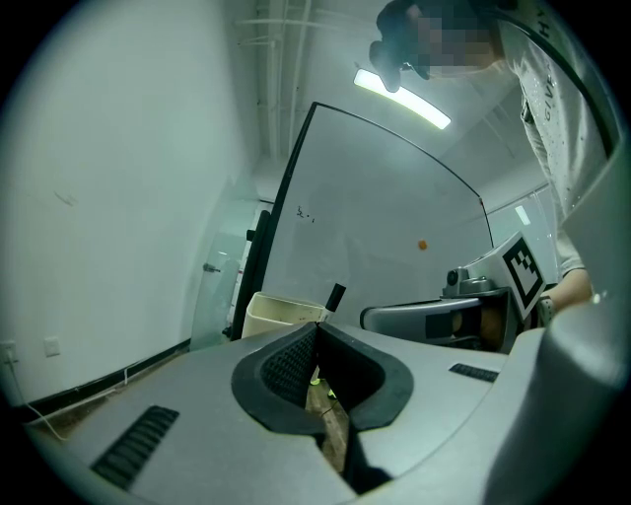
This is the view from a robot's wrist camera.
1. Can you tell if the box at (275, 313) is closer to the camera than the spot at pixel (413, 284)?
Yes
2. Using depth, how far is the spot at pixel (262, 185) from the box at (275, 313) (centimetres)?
294.5 cm
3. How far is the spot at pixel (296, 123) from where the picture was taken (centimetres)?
213.5 cm
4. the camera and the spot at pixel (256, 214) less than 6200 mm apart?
Yes
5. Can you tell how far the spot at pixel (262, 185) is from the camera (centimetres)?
265.6 cm
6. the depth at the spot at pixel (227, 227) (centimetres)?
199.7 cm
